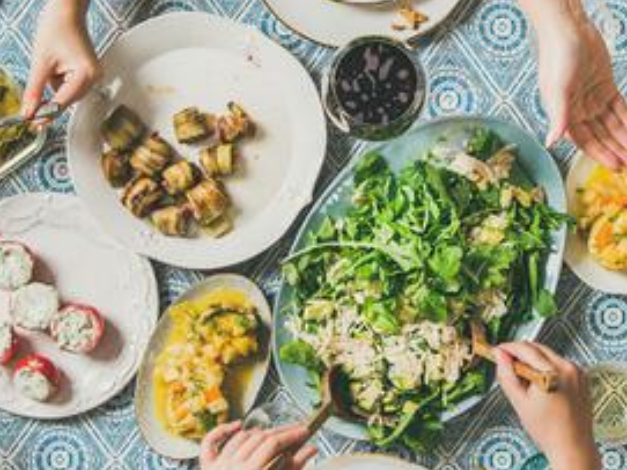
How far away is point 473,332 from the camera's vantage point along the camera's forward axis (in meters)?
2.23

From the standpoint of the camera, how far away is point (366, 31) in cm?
234

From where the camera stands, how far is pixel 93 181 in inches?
90.5

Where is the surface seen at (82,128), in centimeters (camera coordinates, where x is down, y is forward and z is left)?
(-23, 230, 49)

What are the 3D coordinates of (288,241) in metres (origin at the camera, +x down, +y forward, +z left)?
(0.02, 2.37, 0.06)

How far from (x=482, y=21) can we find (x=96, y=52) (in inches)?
32.9

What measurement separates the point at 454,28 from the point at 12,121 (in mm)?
974

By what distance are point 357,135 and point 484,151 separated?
0.26m

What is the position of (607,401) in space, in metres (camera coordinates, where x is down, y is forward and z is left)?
(0.35, 2.31, -0.62)

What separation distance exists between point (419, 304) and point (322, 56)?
1.94 ft

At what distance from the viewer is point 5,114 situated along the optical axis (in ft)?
7.67

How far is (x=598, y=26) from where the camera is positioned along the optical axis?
2.38 meters

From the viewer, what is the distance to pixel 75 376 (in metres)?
2.34

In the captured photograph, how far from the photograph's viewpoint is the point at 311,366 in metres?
2.25

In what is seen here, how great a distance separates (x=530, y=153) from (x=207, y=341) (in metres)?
0.78

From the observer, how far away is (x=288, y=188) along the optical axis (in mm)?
2321

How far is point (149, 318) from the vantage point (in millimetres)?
2333

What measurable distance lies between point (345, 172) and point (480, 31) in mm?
437
